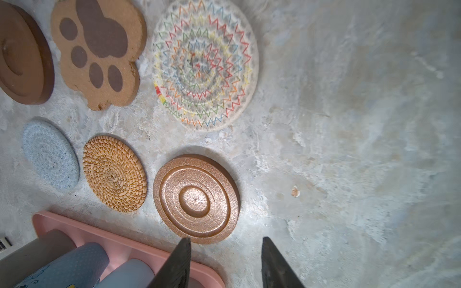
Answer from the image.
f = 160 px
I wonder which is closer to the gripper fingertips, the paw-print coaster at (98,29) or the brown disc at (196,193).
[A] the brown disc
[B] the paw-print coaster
A
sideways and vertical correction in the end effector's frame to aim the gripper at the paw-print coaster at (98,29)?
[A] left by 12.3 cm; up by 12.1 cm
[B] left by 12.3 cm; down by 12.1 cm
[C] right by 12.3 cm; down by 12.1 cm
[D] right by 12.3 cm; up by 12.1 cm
A
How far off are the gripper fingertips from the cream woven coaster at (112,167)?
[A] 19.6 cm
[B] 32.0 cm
A
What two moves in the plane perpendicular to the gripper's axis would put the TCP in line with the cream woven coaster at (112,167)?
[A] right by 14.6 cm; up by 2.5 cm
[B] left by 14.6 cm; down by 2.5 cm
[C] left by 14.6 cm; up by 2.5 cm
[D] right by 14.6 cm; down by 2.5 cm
B
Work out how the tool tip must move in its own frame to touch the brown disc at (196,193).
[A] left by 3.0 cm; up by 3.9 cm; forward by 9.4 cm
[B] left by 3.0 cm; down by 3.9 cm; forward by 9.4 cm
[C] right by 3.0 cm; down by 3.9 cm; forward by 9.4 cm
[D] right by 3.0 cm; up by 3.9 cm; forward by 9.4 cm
B
